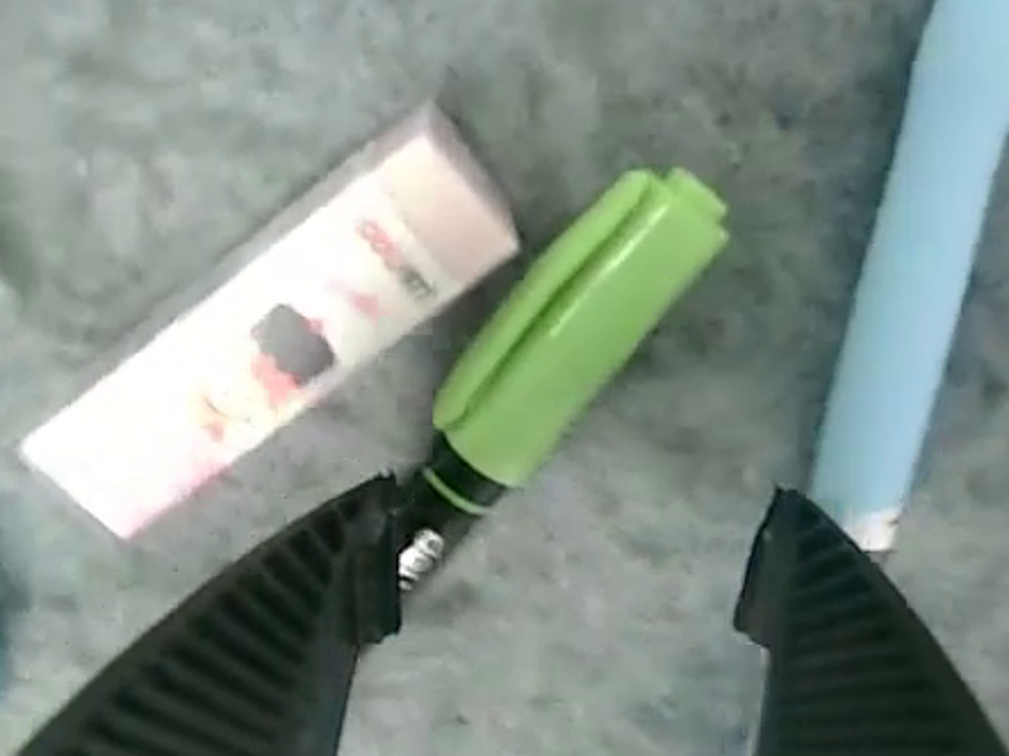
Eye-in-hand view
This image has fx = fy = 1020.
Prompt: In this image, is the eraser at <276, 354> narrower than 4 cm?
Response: yes

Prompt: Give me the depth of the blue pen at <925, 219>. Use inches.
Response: 4.5 in

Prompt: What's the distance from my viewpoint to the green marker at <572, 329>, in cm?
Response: 11.6 cm

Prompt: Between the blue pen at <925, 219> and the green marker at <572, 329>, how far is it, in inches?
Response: 1.6 in

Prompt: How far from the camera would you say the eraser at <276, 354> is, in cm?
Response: 11.7 cm

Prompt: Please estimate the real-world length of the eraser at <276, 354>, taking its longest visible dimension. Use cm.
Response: 6.4 cm

